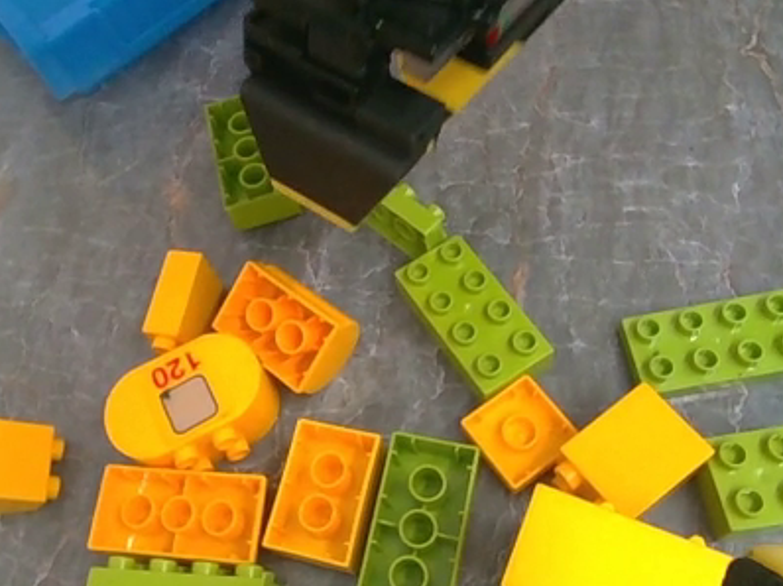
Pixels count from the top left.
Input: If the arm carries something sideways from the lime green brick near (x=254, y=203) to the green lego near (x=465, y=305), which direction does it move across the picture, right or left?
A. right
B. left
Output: A
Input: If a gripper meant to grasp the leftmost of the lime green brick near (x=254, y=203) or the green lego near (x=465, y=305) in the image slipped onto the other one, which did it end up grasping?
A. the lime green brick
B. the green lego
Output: B
